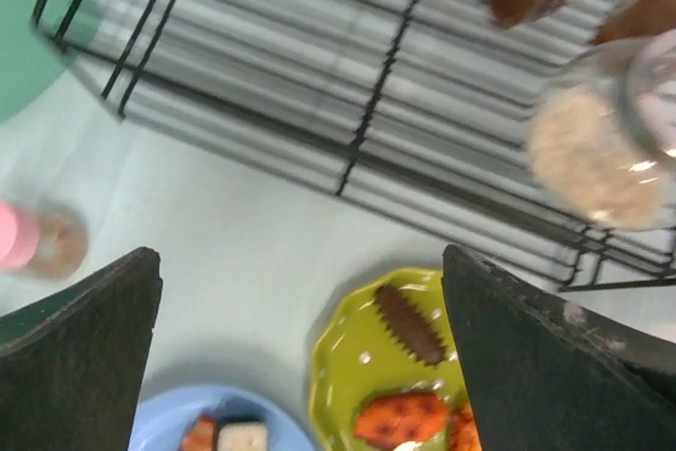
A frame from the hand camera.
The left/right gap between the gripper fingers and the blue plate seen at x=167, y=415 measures 11.0cm left.
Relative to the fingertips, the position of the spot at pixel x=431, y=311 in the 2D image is lower.
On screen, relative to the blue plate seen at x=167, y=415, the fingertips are higher.
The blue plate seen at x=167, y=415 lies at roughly 42.5cm from the camera.
